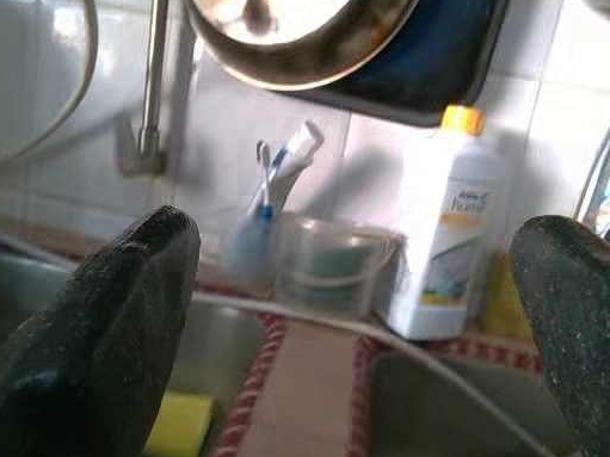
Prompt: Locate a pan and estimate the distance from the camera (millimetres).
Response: (303, 0), 427 millimetres

